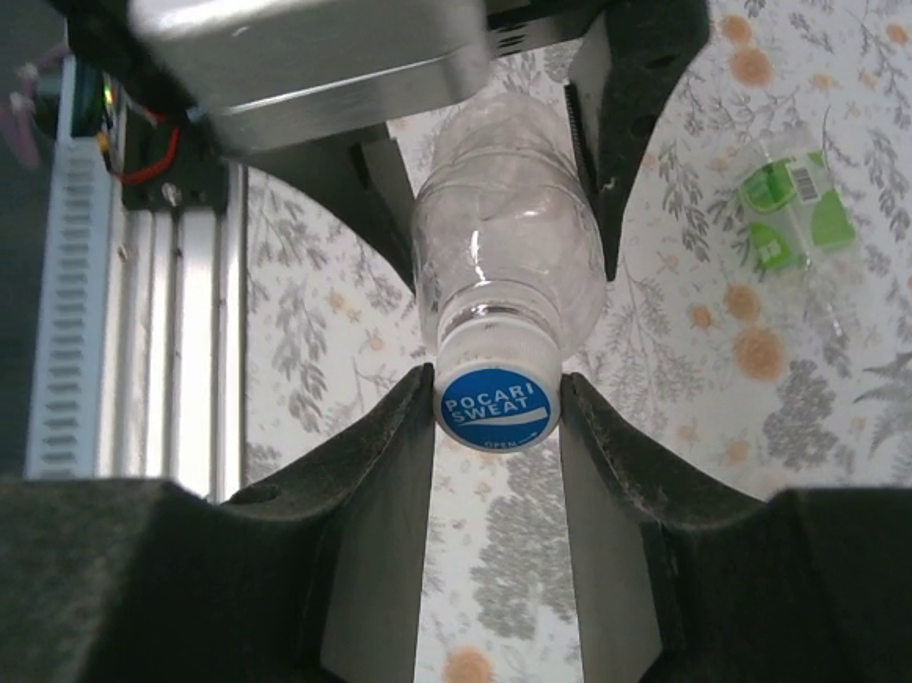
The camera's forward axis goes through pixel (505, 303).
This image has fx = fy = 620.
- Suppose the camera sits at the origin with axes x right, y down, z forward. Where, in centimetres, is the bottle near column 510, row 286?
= (0.1, -0.5, 16.3)
